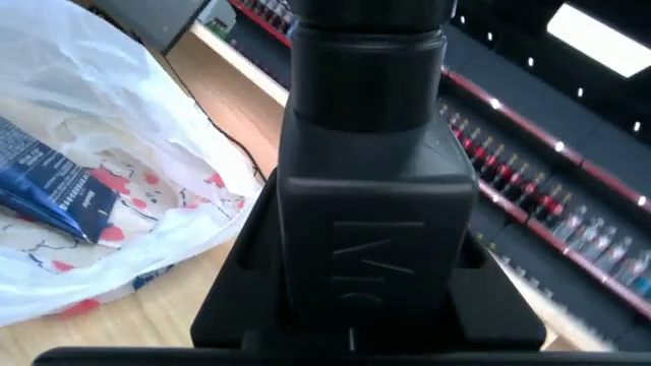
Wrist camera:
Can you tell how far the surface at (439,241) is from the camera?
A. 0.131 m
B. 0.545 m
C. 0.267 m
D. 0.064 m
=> D
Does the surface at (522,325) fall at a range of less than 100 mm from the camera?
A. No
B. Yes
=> B
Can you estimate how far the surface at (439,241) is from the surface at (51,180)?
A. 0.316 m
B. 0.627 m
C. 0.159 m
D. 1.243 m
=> A
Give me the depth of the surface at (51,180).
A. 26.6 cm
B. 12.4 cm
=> A
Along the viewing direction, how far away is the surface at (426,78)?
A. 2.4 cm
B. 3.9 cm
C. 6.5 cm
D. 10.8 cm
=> C
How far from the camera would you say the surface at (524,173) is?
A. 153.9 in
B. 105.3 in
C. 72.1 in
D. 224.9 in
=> C
